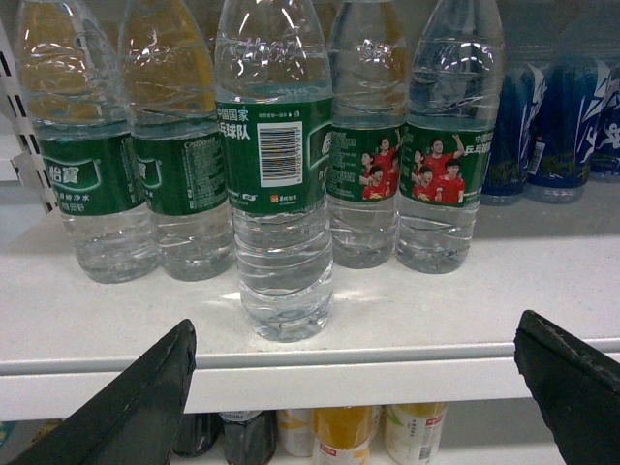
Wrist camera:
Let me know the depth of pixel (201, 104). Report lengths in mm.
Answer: 252mm
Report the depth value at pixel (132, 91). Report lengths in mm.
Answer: 245mm
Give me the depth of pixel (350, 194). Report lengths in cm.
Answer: 28.6cm
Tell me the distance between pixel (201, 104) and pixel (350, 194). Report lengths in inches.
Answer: 4.7in
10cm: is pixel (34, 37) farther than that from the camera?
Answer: yes
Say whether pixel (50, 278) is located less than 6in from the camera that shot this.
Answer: no
